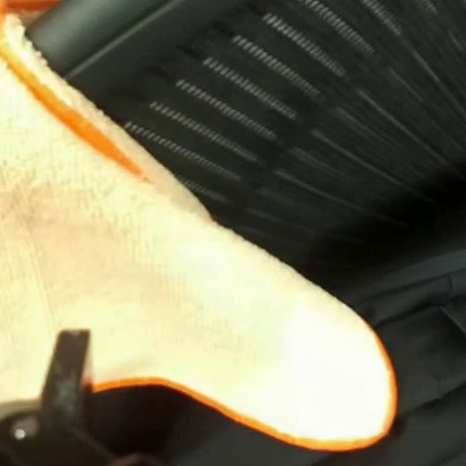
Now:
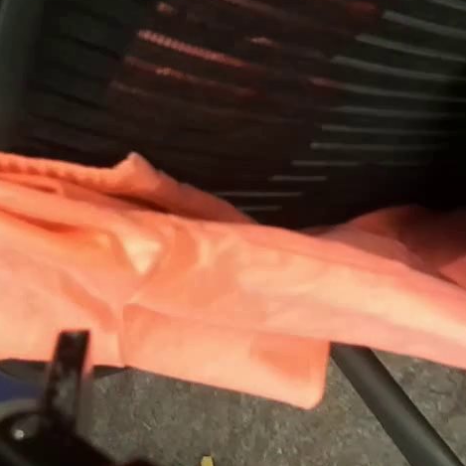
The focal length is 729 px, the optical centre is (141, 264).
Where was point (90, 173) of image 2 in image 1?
out of view
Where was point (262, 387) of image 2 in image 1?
out of view
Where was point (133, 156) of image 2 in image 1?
out of view
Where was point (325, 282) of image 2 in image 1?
out of view
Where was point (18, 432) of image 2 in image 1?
on the gripper
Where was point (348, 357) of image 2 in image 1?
out of view
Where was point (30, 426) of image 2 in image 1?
on the gripper
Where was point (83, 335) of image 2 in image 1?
on the gripper
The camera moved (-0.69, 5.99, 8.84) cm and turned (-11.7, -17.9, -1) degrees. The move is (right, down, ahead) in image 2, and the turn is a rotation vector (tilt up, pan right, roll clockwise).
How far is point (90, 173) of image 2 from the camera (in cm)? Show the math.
In image 1: out of view, so can't triangulate
Depth ≈ 24.5 cm
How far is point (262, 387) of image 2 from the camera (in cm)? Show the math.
In image 1: out of view, so can't triangulate
Depth ≈ 30.7 cm
